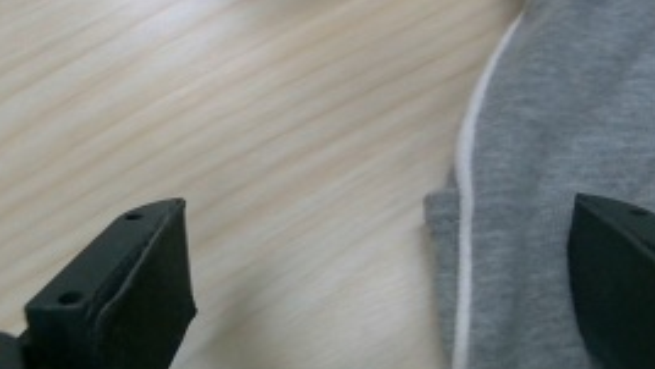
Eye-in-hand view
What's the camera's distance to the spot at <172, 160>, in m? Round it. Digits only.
0.14
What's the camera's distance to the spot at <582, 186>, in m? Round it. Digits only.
0.10
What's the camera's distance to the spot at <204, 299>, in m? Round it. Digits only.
0.12
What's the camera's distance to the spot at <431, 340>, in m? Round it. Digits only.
0.11
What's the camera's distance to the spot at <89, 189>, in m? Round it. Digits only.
0.14
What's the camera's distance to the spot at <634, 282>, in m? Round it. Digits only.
0.08
